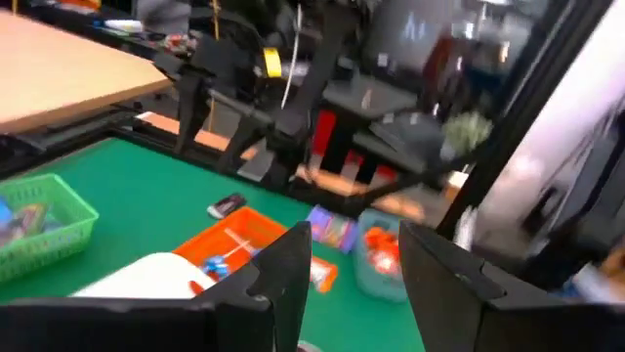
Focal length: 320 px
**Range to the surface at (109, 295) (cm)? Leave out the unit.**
29.2

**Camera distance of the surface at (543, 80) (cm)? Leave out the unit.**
50.1

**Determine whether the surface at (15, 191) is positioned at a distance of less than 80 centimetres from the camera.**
Yes

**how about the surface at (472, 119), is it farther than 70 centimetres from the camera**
Yes

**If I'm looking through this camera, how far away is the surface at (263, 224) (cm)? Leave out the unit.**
48.2

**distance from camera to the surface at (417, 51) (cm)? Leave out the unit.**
114.6

